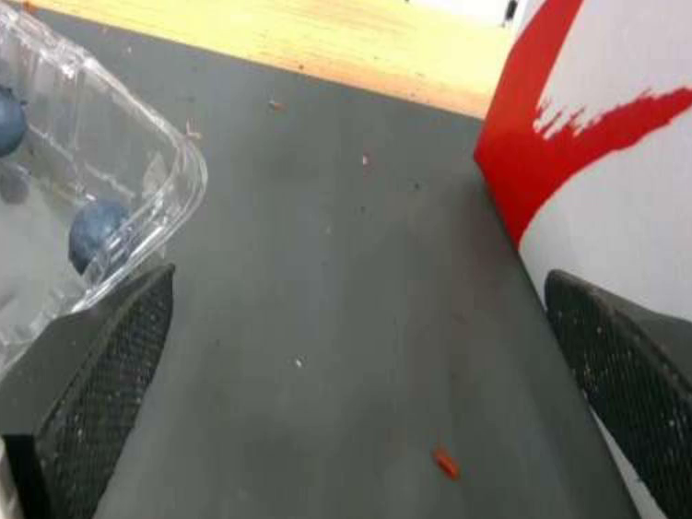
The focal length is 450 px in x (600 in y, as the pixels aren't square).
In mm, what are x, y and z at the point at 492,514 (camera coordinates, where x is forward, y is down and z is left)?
(128, 54, -41)

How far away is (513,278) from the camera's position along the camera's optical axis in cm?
20.2

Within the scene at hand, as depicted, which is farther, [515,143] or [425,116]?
[425,116]

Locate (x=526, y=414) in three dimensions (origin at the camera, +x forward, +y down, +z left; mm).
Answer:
(154, 39, -61)

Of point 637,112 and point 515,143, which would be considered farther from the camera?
point 515,143

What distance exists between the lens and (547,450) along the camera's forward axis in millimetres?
146

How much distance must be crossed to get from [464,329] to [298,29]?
26.2 centimetres

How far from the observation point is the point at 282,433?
128 mm

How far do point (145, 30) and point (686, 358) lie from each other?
319mm

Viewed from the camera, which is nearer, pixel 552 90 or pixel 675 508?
pixel 675 508

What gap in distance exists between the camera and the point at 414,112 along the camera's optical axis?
0.297m

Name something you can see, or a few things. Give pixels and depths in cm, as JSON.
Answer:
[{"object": "takeout bag", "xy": [661, 156], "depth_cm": 12.1}]

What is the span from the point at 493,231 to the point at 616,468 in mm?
98

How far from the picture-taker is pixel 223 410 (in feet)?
0.421

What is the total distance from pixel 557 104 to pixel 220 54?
20.7cm

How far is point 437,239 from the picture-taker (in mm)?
208

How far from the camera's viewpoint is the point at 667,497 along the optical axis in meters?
0.084

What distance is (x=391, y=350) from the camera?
6.23 inches
